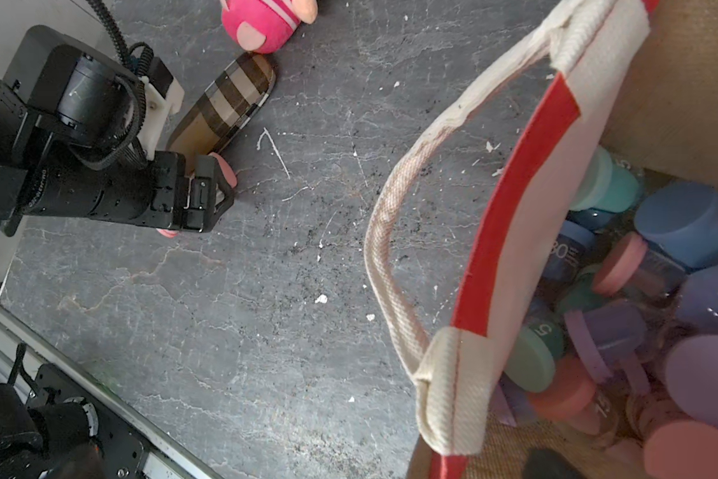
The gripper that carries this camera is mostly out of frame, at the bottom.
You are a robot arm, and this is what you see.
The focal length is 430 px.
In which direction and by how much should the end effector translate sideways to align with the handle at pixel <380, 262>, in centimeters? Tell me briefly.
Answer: Something like 2.9 centimeters right.
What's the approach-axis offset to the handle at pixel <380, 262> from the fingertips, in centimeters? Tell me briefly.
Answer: Approximately 13.4 centimeters.
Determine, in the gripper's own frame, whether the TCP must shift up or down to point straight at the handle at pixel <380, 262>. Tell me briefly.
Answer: Move the gripper down.
